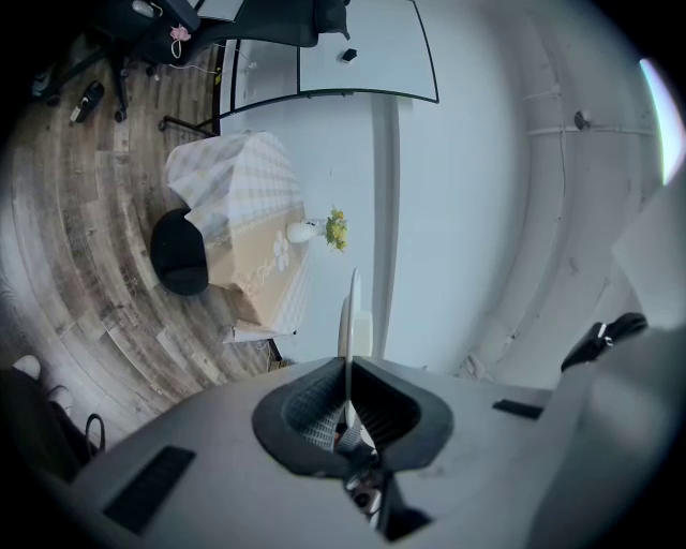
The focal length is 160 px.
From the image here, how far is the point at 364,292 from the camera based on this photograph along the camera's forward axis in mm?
1400

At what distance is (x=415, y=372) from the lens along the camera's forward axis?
0.075 metres

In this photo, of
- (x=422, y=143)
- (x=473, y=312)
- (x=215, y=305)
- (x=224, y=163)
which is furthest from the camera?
(x=473, y=312)

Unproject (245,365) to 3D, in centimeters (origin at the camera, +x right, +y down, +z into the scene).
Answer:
(-101.4, 95.4, 142.4)

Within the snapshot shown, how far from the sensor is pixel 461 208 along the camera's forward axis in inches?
38.61

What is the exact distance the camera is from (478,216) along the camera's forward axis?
3.266 feet

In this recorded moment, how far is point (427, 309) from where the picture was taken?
136.5 cm

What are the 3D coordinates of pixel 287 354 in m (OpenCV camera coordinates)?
(-0.757, 1.106, 2.043)

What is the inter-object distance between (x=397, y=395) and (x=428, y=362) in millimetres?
2318

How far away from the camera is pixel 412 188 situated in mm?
937

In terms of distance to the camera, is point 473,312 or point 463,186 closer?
point 463,186

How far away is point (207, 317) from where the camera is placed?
3.384 ft

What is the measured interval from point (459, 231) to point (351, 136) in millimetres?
1020

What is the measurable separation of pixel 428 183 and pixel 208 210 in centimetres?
116.8

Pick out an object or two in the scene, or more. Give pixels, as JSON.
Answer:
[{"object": "round black seat", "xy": [179, 252]}]

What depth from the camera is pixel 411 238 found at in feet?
3.550

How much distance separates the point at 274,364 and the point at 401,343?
1.728 m

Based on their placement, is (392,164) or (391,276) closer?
(392,164)
